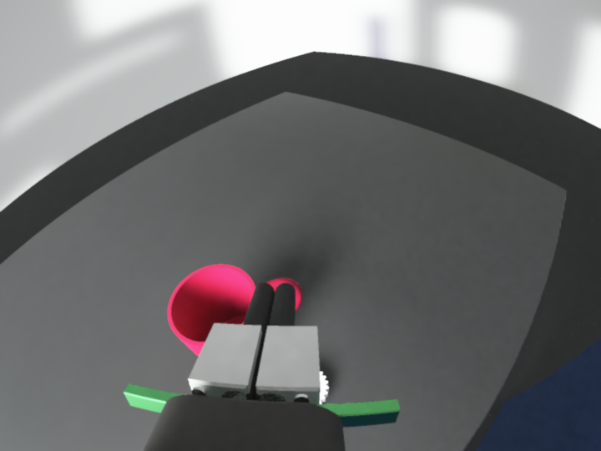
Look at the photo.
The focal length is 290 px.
The spot at pixel (517,378) and the mug at (214,301) are 1244 millimetres apart.
Comparing the spot at pixel (517,378) with the spot at pixel (501,297), the object at greater depth is the spot at pixel (517,378).
The image puts the mug at (214,301) at a depth of 265 millimetres.
From the viewpoint of this photo, the spot at pixel (599,225) is 1268 millimetres away.
In camera coordinates, the spot at pixel (521,282) has a depth of 271 millimetres.
The distance of the spot at pixel (501,297) from the spot at pixel (358,277) is about 167 millimetres.
The spot at pixel (308,277) has a depth from the camera of 326 millimetres.
